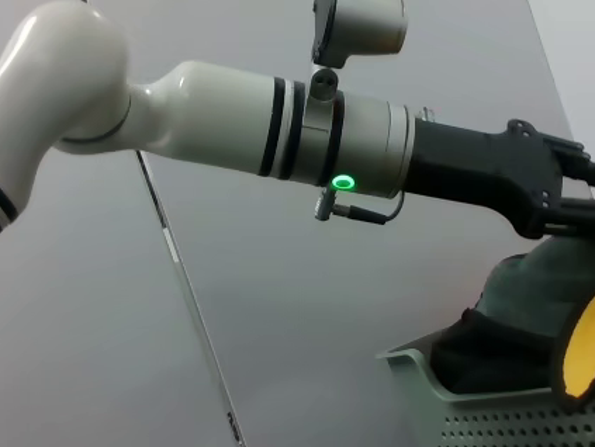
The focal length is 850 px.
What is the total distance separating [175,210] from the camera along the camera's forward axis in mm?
715

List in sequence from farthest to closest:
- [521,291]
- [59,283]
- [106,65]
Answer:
[59,283] → [521,291] → [106,65]

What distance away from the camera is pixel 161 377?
2.273 feet

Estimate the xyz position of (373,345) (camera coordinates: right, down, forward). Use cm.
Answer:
(6.6, 10.6, 73.7)

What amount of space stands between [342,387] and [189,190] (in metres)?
0.212

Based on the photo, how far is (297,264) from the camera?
0.731 meters

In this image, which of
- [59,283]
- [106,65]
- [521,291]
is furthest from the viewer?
[59,283]

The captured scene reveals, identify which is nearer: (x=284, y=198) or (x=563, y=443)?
(x=563, y=443)

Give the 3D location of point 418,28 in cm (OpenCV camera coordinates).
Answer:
(11.5, -18.4, 81.5)

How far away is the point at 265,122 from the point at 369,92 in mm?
361

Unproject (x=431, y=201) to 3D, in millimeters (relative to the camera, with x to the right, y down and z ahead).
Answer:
(121, -20, 767)

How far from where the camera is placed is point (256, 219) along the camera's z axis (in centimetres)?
72.9

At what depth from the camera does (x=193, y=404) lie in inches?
27.38

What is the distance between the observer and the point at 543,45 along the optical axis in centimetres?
84.8

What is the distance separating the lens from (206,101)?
43.7cm

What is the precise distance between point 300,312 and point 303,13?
26.4 centimetres

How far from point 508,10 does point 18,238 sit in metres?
0.500

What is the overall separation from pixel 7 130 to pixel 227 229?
33.2 centimetres

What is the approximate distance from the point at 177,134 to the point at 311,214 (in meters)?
0.309

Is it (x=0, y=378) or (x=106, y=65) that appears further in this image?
(x=0, y=378)

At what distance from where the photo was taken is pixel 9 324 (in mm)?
675

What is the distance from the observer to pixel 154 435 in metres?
0.685

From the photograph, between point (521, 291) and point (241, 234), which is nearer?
point (521, 291)
